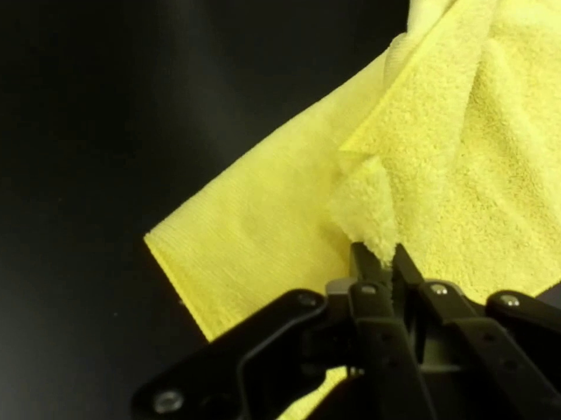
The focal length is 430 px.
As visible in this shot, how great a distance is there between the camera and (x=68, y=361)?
20.8cm

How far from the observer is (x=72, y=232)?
0.708ft

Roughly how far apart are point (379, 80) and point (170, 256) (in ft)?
0.48

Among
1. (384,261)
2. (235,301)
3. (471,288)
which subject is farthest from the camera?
(471,288)

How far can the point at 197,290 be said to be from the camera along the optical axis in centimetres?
21.3

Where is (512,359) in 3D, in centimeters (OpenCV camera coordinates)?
(4.9, 3.1, 8.8)

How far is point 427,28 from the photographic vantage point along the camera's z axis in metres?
0.20

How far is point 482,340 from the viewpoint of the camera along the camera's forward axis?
3.71 inches

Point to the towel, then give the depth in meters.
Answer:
[517,151], 0.249 meters

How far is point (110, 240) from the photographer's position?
0.714ft

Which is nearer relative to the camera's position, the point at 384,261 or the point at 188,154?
the point at 384,261

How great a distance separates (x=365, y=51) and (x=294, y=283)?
143 millimetres

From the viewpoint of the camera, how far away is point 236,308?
212mm

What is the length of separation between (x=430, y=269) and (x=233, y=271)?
0.352 ft

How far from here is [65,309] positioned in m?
0.21

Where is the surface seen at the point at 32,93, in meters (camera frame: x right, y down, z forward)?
(-0.124, -0.058, 0.222)

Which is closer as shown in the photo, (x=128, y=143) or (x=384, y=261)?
(x=384, y=261)

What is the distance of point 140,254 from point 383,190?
0.12 m
